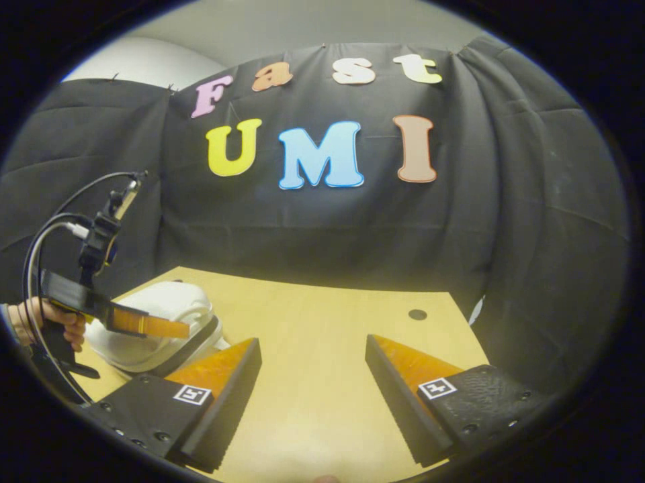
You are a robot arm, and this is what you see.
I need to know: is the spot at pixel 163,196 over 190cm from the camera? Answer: no
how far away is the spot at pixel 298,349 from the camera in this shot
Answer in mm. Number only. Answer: 390
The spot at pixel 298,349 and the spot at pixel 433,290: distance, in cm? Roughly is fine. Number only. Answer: 58
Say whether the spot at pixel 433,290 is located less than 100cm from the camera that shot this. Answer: yes
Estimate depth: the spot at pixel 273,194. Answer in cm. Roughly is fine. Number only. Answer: 81
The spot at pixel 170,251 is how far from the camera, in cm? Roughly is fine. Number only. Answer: 101
